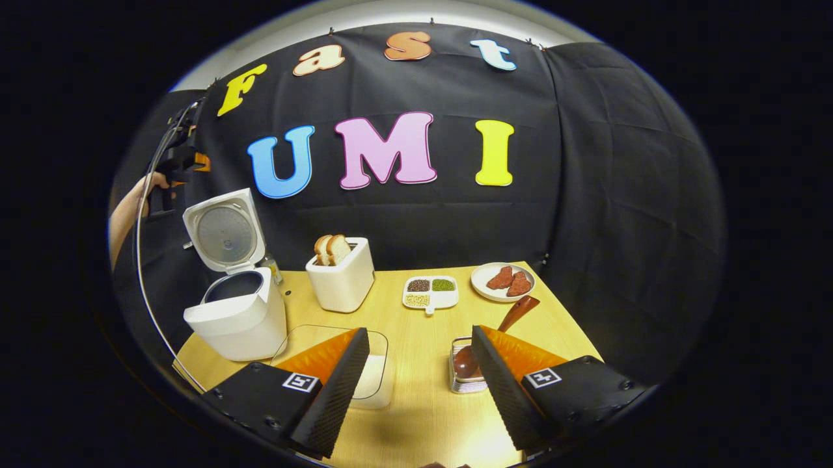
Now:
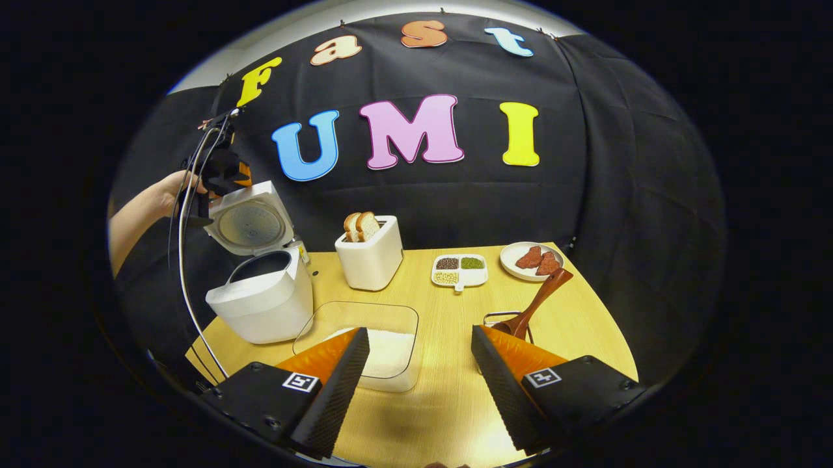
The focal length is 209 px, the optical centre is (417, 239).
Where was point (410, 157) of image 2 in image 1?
[383, 177]
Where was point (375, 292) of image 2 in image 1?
[347, 314]
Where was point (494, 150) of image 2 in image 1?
[467, 170]
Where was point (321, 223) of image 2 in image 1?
[294, 243]
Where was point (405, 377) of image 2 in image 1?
[379, 396]
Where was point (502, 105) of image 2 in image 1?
[478, 123]
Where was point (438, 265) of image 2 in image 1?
[410, 287]
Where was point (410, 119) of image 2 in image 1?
[384, 138]
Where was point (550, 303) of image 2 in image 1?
[521, 323]
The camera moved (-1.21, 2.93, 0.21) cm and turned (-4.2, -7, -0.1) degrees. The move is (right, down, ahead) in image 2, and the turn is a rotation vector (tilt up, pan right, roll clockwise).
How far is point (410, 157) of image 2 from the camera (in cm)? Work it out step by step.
Match in image 1: (383, 177)
Lens distortion: too large to triangulate
Estimated depth ~ 69.6 cm
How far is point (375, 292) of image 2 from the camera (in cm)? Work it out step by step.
Match in image 1: (347, 314)
Lens distortion: too large to triangulate
Estimated depth ~ 54.2 cm
